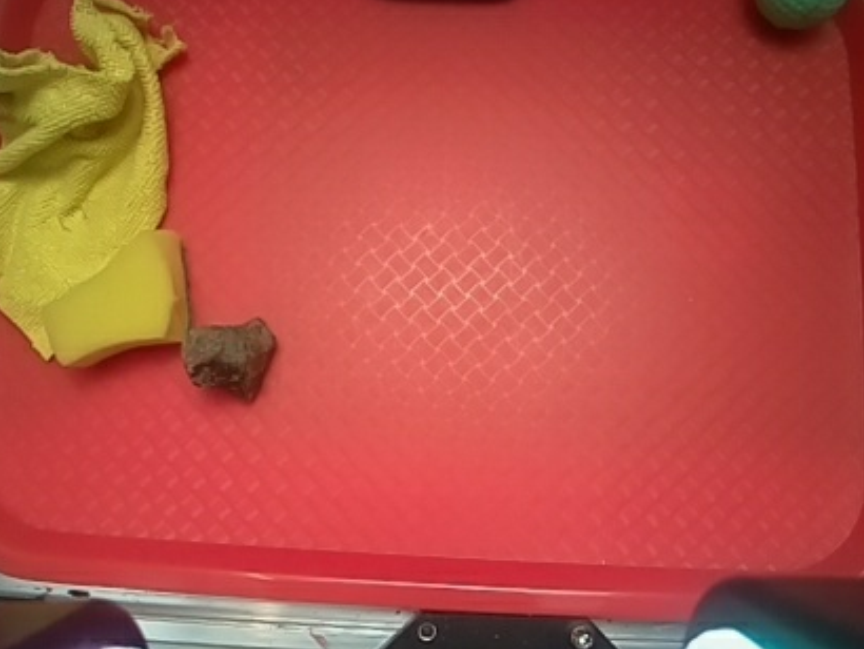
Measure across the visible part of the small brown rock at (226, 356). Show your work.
Real size ~ 2.5 cm
Opposite edges: (216, 388), (236, 326)
Size in pixels = sqrt((236 - 216)**2 + (388 - 326)**2) = 65 px
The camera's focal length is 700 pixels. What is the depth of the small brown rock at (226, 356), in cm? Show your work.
Distance = focal length * real size / size in pixels = 700 * 2.5 / 65 = 26.9 cm
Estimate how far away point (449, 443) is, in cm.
27.4
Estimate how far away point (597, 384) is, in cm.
27.5
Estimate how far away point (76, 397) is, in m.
0.278
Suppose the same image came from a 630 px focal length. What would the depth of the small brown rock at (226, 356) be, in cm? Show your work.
Distance = focal length * real size / size in pixels = 630 * 2.5 / 65 = 24.2 cm
